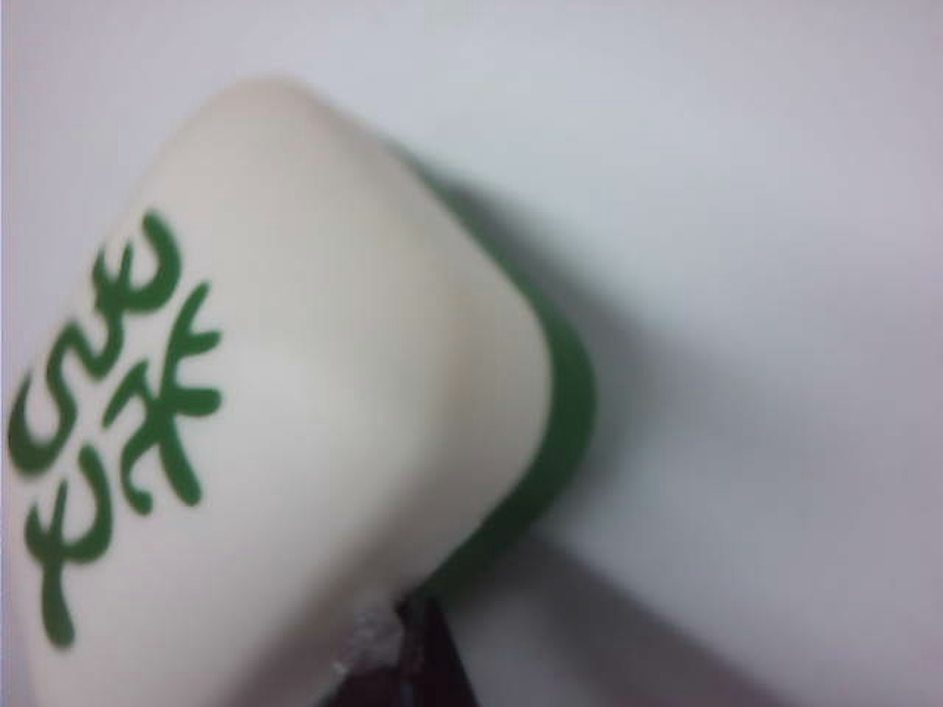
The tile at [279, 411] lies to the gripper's left.
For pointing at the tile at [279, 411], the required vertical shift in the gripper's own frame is up.
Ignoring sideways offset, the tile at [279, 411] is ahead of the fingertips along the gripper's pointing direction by 0.9 centimeters.
